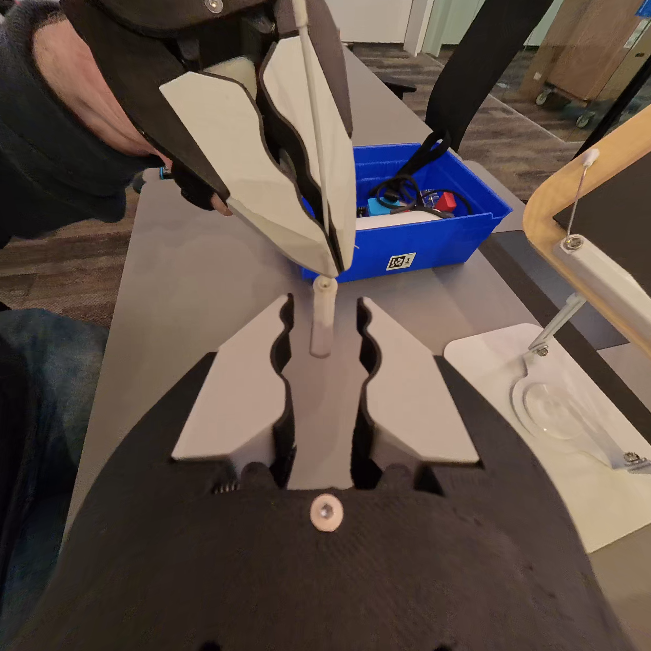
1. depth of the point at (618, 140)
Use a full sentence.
Relative to the camera, the point at (618, 140) sits at a depth of 22.1 cm.
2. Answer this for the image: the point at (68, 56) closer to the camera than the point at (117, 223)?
Yes.
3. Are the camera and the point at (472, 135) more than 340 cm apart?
No.
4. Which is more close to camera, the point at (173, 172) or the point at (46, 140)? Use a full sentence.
From the camera's viewpoint, the closer of the point at (173, 172) and the point at (46, 140) is the point at (173, 172).
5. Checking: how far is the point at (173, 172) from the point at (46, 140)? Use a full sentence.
The actual distance between the point at (173, 172) and the point at (46, 140) is close to 12.1 cm.
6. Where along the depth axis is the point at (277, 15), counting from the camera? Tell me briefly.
The depth of the point at (277, 15) is 10.6 cm.
